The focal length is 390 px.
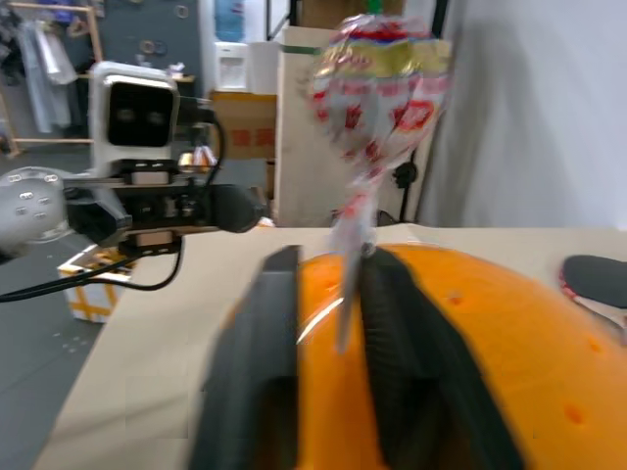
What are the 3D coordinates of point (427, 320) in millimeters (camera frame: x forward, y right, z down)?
(70, 22, 16)

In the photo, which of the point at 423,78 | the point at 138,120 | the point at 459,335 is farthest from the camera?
the point at 138,120

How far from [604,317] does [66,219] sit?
59.0 cm

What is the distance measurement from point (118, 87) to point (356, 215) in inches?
7.52

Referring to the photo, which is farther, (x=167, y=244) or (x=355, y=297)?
(x=167, y=244)

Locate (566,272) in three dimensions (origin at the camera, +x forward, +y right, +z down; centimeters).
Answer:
(57.0, 38.7, 5.7)

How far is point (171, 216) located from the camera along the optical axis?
9.82 inches

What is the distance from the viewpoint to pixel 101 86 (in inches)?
8.55

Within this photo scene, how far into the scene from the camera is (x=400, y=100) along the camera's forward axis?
0.307 ft

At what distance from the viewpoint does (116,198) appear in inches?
9.02

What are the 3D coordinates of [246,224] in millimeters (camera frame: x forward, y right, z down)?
(259, -41, -7)

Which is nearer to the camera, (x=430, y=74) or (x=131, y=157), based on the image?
(x=430, y=74)

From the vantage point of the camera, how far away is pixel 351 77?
3.75 inches

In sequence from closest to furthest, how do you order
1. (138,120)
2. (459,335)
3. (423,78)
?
(459,335), (423,78), (138,120)

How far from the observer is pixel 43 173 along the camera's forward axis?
239mm

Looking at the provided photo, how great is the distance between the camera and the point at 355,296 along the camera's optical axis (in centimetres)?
9.2

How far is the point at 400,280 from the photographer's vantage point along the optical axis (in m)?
0.079

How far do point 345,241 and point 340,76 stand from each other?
41mm

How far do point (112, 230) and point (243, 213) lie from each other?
8.0 cm

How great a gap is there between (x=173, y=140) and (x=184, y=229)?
5.9 cm

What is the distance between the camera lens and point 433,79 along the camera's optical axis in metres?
0.096

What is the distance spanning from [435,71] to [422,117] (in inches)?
0.52

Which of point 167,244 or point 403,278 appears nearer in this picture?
point 403,278
